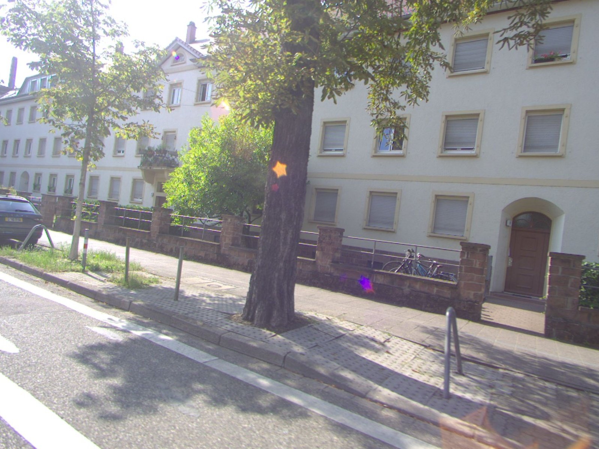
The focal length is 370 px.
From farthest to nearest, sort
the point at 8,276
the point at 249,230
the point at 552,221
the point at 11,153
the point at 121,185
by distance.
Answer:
the point at 11,153 → the point at 121,185 → the point at 249,230 → the point at 552,221 → the point at 8,276

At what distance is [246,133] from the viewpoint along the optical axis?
578 cm

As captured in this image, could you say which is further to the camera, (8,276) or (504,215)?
(504,215)

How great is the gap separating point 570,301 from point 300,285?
19.4 feet

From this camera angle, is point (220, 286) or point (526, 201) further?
point (526, 201)

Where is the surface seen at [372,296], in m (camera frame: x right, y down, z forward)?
(1.77, 1.68, 8.87)

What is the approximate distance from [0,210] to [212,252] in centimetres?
602

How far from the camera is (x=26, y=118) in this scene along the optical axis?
1382 inches

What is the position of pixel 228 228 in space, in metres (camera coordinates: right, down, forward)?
(-2.23, 0.13, 11.78)

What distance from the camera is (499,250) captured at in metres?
12.9

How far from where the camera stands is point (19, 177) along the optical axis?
34912 millimetres

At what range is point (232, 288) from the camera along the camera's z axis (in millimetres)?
8330

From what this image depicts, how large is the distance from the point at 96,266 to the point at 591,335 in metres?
10.1

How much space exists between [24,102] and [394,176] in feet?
122

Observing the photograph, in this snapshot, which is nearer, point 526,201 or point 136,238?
point 526,201

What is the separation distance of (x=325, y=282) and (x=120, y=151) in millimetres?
22309

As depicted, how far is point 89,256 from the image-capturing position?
9.89 metres

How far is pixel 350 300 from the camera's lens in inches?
337

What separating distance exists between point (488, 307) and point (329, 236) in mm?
4824

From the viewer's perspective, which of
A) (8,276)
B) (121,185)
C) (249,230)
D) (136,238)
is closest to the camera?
(8,276)

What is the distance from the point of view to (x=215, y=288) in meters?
8.15

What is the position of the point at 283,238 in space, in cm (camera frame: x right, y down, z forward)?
(-21, 19, 515)

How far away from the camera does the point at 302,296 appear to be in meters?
8.33
